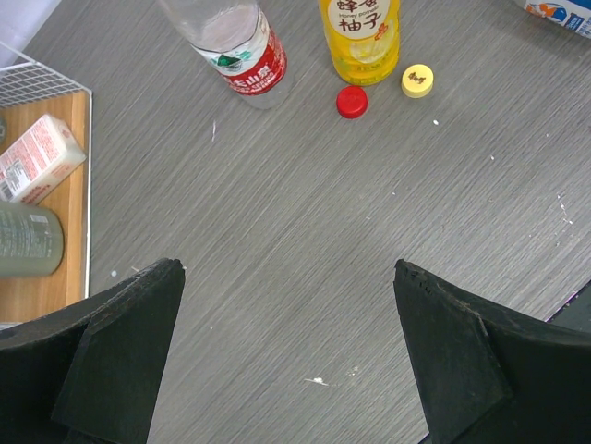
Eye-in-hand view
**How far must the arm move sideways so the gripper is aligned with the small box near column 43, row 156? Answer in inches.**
About 11.6 in to the left.

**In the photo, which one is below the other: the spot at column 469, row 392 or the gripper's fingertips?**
In the photo, the spot at column 469, row 392 is below the gripper's fingertips.

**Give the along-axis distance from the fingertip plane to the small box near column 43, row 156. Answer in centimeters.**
Around 25.5 cm forward.

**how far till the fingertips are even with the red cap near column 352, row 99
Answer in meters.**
The red cap near column 352, row 99 is 0.246 m ahead.

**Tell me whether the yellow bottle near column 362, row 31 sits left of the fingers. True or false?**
false

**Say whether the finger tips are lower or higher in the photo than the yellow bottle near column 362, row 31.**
The finger tips are lower in the photo.

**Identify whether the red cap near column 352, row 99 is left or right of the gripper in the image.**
Right, no doubt.

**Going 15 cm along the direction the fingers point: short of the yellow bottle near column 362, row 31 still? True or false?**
true

